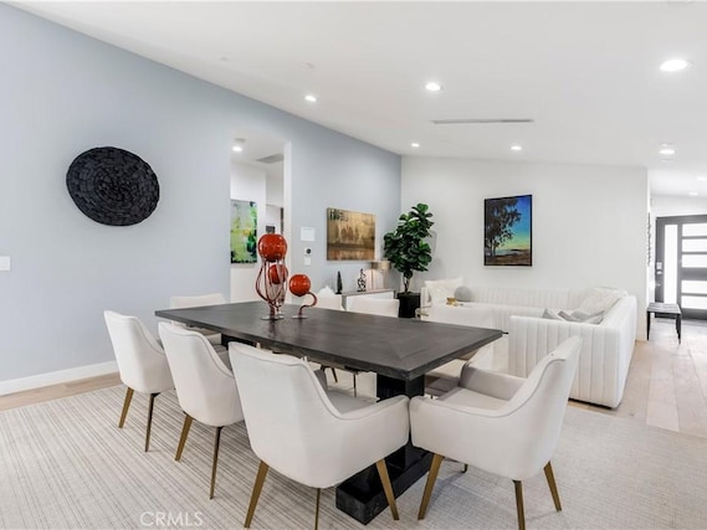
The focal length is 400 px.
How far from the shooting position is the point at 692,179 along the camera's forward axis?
5.63 meters

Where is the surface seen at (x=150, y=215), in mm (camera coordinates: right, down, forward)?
(-2110, -520, 4260)

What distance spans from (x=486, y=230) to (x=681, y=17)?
4.80 meters

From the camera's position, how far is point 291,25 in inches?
121

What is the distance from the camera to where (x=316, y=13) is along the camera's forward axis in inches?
111

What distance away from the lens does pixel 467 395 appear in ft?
6.82

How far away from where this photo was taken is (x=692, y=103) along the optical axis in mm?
3042

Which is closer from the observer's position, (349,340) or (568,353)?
(568,353)

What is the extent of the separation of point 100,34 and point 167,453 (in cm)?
372

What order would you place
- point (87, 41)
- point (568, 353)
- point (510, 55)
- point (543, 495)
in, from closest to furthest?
1. point (568, 353)
2. point (543, 495)
3. point (510, 55)
4. point (87, 41)

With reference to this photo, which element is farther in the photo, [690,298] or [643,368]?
[690,298]

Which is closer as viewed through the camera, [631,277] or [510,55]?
[510,55]

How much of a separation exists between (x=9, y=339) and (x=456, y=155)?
20.5 feet

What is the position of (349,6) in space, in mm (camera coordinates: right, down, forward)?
(-21, -1730, 2669)

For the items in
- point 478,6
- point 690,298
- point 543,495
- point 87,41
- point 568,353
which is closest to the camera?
point 568,353

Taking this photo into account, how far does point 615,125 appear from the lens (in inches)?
152

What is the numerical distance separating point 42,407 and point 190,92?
339 centimetres

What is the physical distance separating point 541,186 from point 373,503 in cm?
585

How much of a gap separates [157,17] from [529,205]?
550 cm

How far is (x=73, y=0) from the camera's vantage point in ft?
10.5

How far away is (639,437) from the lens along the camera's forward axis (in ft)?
8.41

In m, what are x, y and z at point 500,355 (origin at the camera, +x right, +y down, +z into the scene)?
(1.56, 0.96, 4.16)

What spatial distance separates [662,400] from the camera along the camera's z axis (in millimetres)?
3262
